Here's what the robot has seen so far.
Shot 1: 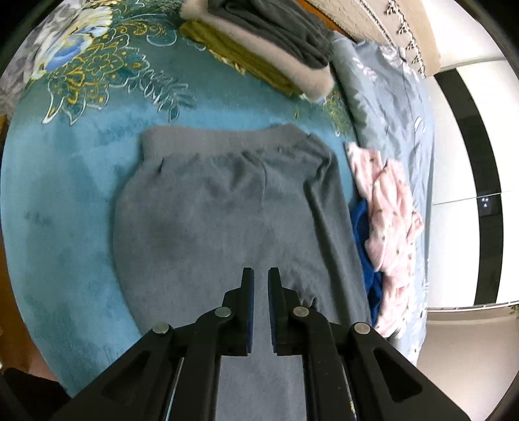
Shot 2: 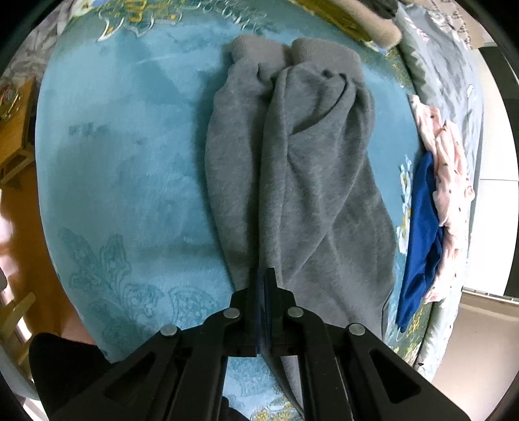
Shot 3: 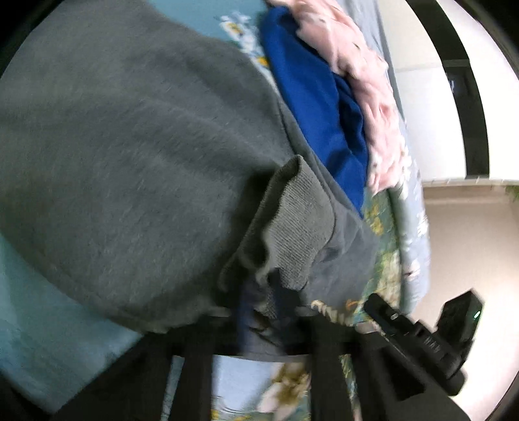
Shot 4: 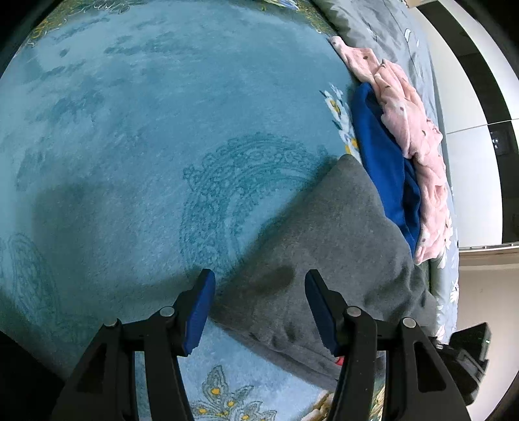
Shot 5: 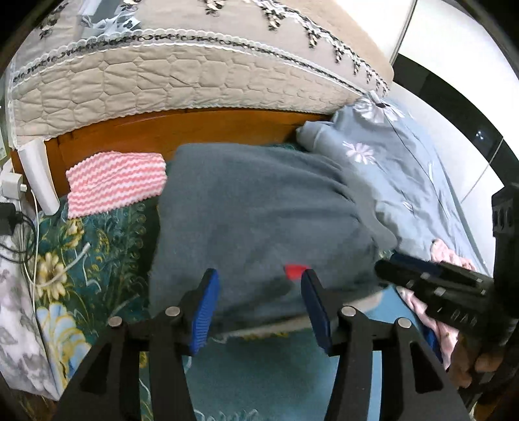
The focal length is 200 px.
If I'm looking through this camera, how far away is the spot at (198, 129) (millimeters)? 415 millimeters.
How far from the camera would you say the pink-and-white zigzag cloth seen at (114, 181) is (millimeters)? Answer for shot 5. 293 millimeters.
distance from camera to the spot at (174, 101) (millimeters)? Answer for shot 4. 130 millimeters.
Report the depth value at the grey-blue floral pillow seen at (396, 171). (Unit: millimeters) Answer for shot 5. 543 millimeters.
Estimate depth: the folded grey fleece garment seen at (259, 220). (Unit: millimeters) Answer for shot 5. 162 millimeters.
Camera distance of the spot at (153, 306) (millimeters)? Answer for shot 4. 105 millimeters.
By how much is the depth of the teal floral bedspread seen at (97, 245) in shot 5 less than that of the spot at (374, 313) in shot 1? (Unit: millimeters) 160 millimeters.
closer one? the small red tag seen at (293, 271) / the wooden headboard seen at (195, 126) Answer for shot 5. The small red tag.
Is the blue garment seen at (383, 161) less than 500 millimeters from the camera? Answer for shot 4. Yes.
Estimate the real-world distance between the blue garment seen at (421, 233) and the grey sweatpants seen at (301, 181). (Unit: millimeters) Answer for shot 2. 329 millimeters.
